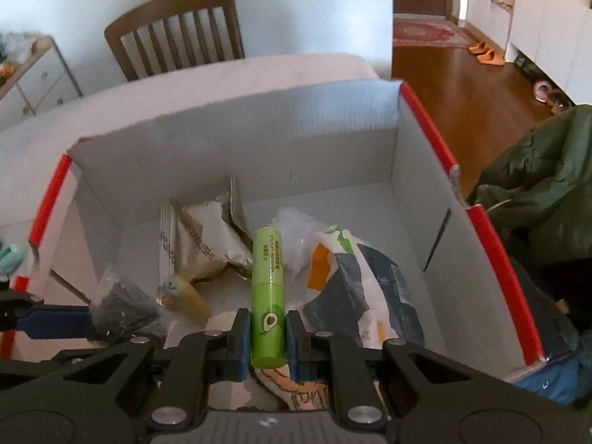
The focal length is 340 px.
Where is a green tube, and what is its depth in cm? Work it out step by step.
Pixel: (266, 285)
Edges: (251, 298), (283, 298)
Apparent span = 283 - 251 = 32 px
True span ~ 1.4 cm
Depth = focal length * true span / apparent span = 340 * 1.4 / 32 = 14.9 cm
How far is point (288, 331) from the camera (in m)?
0.119
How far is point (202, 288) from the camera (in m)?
0.263
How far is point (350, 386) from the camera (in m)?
0.066
